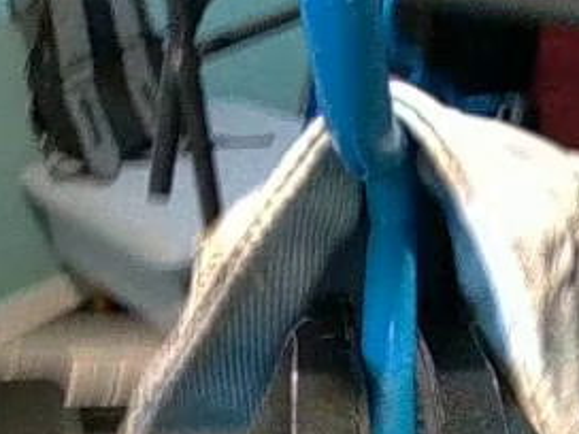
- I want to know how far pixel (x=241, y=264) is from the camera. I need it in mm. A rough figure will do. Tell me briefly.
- Roughly 100 millimeters.
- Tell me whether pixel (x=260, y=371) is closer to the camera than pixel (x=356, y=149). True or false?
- false
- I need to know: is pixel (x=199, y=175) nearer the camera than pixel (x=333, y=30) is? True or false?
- false
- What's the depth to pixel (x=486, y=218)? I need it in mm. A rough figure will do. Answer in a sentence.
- That's 90 millimeters.
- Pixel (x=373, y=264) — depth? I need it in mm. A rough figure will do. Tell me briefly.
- Maybe 88 millimeters.
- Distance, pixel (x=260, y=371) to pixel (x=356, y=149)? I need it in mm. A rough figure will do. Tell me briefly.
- About 37 millimeters, straight-line.
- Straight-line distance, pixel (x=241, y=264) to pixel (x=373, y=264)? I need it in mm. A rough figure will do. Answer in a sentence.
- I get 19 millimeters.
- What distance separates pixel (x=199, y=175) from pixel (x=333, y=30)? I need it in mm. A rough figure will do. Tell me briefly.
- Around 589 millimeters, point to point.
